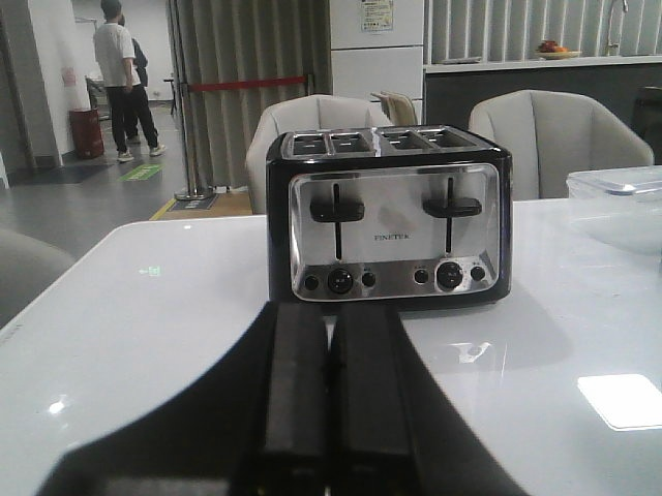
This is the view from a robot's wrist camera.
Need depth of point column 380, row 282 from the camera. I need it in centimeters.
Roughly 53.4 cm
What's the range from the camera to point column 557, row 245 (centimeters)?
Roughly 73.5 cm
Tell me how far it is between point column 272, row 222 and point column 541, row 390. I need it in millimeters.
Roughly 291 mm
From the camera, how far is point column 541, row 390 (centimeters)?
Roughly 42.6 cm
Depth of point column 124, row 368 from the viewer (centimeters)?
Roughly 48.5 cm
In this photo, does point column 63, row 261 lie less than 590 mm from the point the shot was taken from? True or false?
False
